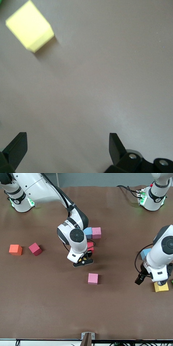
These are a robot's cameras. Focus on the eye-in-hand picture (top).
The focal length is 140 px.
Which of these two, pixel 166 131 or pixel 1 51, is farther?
pixel 166 131

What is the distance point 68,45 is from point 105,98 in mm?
156

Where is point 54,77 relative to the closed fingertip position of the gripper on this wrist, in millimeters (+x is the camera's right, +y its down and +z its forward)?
(-56, -86, 168)

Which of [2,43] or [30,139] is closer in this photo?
[2,43]

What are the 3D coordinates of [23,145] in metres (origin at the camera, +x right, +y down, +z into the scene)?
(-0.064, 0.060, 0.137)

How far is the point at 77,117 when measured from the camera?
34.8 centimetres

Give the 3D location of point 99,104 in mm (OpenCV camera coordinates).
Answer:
(31, 45, 351)

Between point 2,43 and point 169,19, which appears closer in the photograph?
point 2,43

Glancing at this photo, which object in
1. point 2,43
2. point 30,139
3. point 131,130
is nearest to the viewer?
point 2,43

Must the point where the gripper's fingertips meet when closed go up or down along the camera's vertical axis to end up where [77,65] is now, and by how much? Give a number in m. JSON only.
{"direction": "up", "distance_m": 0.113}

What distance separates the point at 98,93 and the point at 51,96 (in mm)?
114

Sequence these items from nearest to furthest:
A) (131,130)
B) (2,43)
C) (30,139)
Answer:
(2,43), (30,139), (131,130)

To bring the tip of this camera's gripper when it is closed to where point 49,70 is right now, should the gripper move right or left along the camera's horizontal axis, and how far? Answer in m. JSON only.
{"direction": "left", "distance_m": 0.065}

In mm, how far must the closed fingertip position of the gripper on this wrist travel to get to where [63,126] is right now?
192

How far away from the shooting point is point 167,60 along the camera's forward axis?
0.36m

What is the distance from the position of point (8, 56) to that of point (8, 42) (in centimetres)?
3.3

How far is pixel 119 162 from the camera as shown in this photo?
98mm

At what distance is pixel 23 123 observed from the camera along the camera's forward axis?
335mm

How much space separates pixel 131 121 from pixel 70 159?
190mm

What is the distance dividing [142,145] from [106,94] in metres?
0.17

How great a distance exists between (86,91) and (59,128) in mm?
117

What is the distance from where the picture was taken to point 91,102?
348mm

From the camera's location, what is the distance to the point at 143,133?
373 millimetres

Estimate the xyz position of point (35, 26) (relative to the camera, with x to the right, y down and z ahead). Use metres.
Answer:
(-0.096, -0.114, 0.257)

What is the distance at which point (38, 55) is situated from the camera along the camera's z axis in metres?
0.32

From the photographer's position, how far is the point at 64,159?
35.8 cm

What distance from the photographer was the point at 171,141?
385mm
